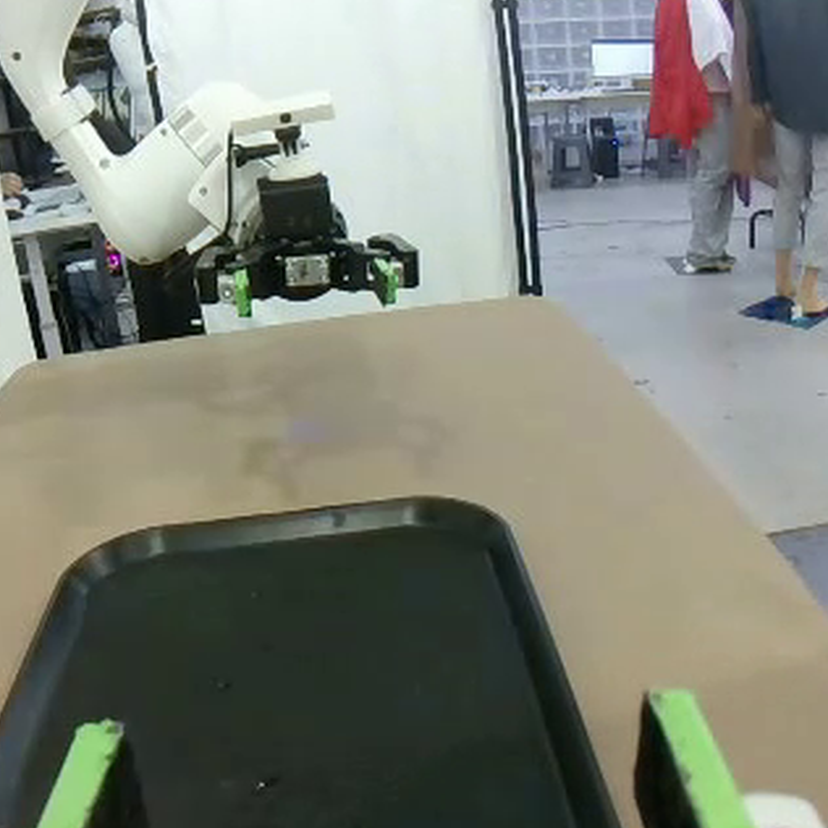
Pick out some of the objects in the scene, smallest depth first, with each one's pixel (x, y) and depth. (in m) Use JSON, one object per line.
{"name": "white table", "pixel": [27, 231], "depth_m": 2.822}
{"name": "computer monitor", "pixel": [609, 58], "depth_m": 5.912}

